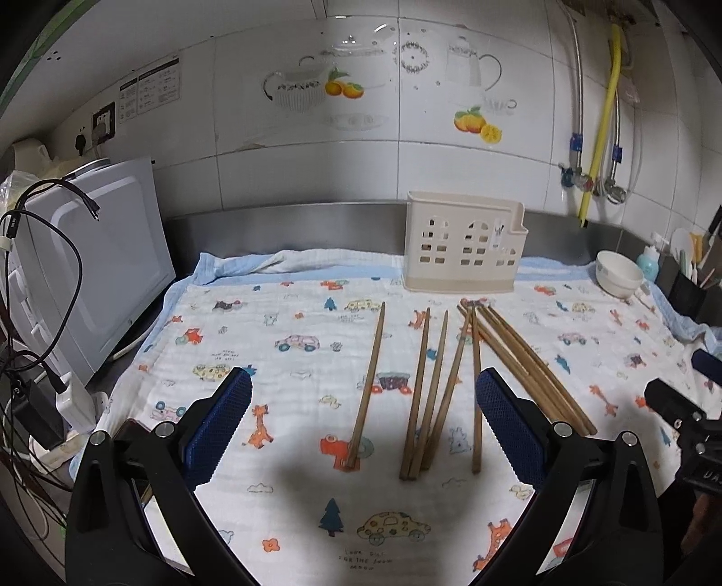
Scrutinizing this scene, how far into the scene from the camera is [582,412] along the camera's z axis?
0.207 m

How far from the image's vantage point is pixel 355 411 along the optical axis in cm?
24.0

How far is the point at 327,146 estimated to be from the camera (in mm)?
424

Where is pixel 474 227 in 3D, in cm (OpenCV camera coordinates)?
(15.6, -8.9, 36.0)

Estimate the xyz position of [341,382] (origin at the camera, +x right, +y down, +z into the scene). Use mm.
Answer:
(-23, 92, 271)

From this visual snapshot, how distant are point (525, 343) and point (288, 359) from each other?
28.8cm

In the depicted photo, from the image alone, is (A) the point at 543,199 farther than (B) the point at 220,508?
Yes

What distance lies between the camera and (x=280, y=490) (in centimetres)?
16.7

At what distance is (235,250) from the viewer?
48.0cm

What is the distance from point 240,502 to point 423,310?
1.041 ft

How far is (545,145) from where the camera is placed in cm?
41.9

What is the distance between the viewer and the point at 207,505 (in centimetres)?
14.3

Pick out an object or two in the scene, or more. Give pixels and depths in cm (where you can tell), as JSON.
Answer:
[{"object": "white appliance", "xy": [90, 270]}, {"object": "cream plastic utensil holder", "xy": [463, 249], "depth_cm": 37.9}, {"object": "white bowl", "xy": [619, 272]}]

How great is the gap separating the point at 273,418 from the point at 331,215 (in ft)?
1.116

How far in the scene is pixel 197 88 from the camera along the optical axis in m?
0.335

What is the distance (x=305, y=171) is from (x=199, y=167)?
8.24 inches

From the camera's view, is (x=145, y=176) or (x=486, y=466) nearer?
(x=486, y=466)

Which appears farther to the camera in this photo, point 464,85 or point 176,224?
point 176,224
